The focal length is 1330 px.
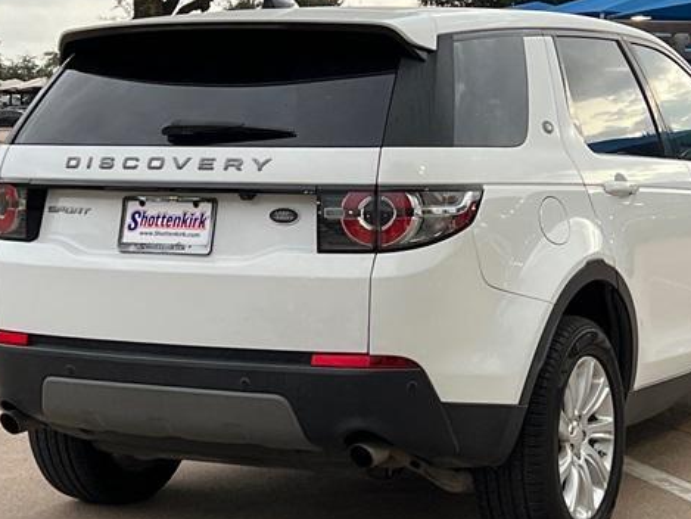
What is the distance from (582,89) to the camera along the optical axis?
15.7 feet

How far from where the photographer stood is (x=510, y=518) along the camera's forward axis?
13.7 ft

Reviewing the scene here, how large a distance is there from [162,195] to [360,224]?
2.20 ft

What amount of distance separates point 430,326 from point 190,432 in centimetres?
81

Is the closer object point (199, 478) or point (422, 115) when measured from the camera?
point (422, 115)

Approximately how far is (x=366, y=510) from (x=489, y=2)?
45350mm

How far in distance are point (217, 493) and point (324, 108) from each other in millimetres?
1945

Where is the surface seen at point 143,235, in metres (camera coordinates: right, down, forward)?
(-0.62, -0.07, 4.11)

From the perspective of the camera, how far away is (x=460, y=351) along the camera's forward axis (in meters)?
3.88

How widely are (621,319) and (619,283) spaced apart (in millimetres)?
153

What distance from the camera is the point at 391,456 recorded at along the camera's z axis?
395 cm

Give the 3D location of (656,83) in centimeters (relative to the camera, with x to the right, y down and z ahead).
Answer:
(126, -71, 538)

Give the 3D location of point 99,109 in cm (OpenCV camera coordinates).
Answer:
(-79, -48, 434)

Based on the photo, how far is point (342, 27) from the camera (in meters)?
4.04

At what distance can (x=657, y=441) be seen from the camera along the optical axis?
19.7 feet

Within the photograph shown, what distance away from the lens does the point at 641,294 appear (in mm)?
4811

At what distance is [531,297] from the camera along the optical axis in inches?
160

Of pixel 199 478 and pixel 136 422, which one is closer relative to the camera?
pixel 136 422

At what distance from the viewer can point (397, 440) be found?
12.6 ft

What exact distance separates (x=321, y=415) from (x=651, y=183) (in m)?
1.83

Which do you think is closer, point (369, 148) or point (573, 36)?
point (369, 148)
